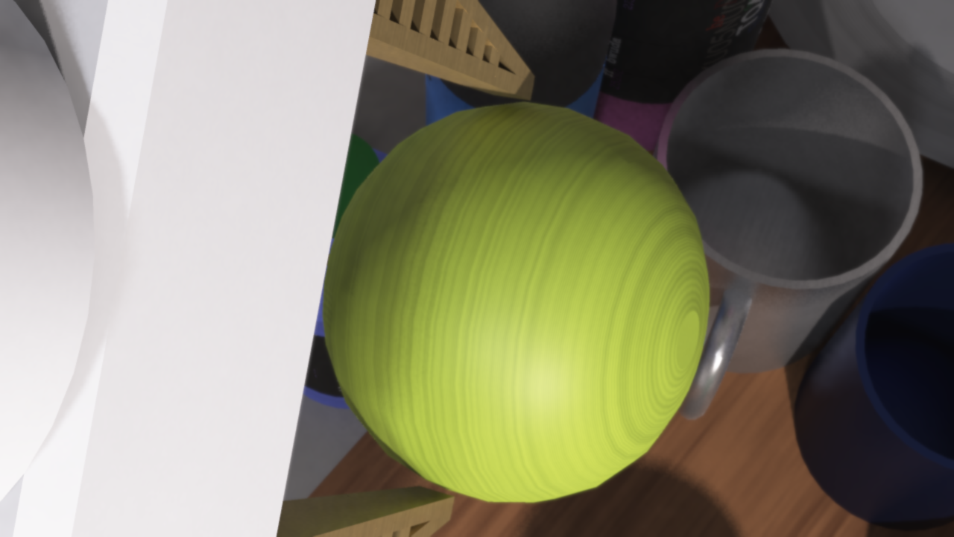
How much is the distance from the mug at pixel x=786, y=201 to the spot at pixel x=467, y=375?
Answer:
~13.9 inches.
am i right that the mug at pixel x=786, y=201 is further from camera than the spot at pixel x=277, y=499
Reply YES or NO.
Answer:
YES.
Please compare the spot at pixel x=467, y=375 and the spot at pixel x=814, y=180 and say which is nearer to the camera.
Answer:
The spot at pixel x=467, y=375.
Estimate how far from the lens the spot at pixel x=127, y=362 is.
Answer:
~5.9 inches.
Compute the depth of the spot at pixel x=248, y=500 in camera coordinates.
Answer:
~6.9 inches.
